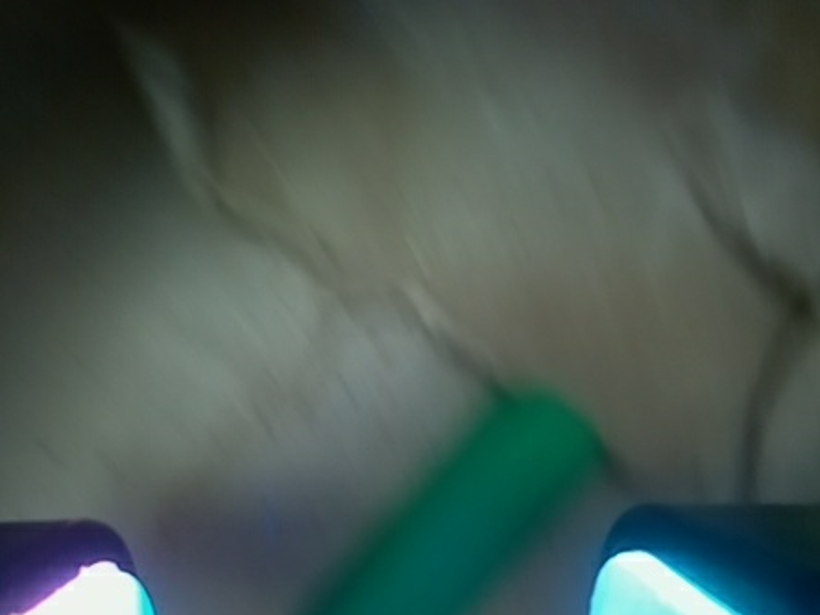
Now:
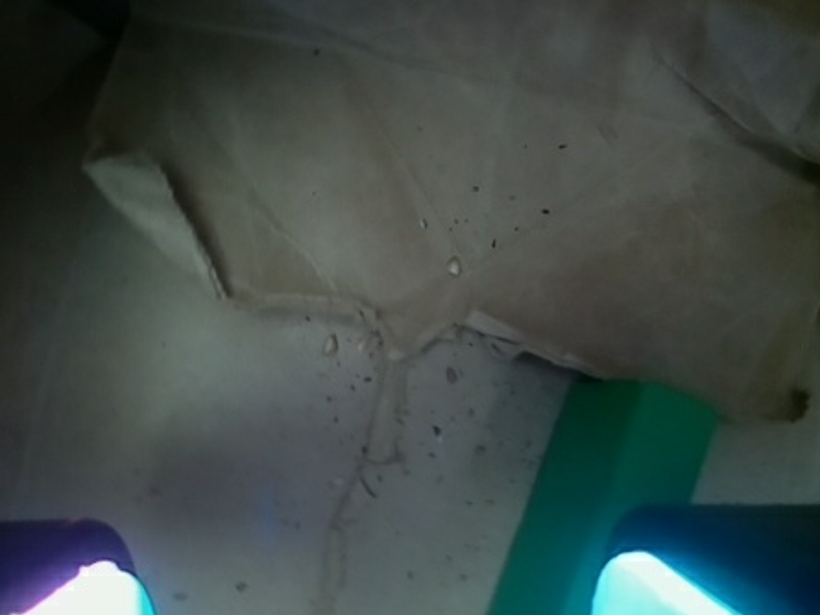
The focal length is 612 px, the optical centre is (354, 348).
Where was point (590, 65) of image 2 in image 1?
[588, 133]
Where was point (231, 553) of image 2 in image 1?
[128, 443]
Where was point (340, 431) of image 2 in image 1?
[263, 369]
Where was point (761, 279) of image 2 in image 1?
[683, 364]
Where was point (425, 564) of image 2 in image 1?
[296, 513]
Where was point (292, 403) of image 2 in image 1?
[231, 331]
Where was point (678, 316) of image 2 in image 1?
[596, 371]
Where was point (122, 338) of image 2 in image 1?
[107, 227]
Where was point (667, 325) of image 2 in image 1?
[584, 375]
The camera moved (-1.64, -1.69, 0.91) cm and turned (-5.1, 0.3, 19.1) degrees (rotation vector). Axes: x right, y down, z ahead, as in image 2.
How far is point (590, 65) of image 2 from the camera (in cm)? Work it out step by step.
Match in image 1: (588, 133)
Lens distortion: small
With the camera's turn undone = (588, 133) rotated by (5.1, -0.3, -19.1) degrees = (498, 3)
Disparity in x = 498 − 590 = -92 px
Pixels from centre = 498 − 354 = 144 px
Depth = (focal length × move right − pixels from centre × move ahead) ÷ disparity = (612 × (-1.64) − 144 × 0.91) ÷ (-92) = (-1003.68 − 131.04) ÷ (-92) = -1134.72 ÷ (-92) = 12.3 cm
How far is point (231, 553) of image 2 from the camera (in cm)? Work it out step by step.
Match in image 1: (128, 443)
Lens distortion: small
With the camera's turn undone = (128, 443) rotated by (5.1, -0.3, -19.1) degrees = (162, 457)
Disparity in y = 457 − 553 = -96 px
Pixels from centre = 457 − 348 = 109 px
Depth = (focal length × move down − pixels from centre × move ahead) ÷ disparity = (612 × (-1.69) − 109 × 0.91) ÷ (-96) = (-1034.28 − 99.19) ÷ (-96) = -1133.47 ÷ (-96) = 11.8 cm
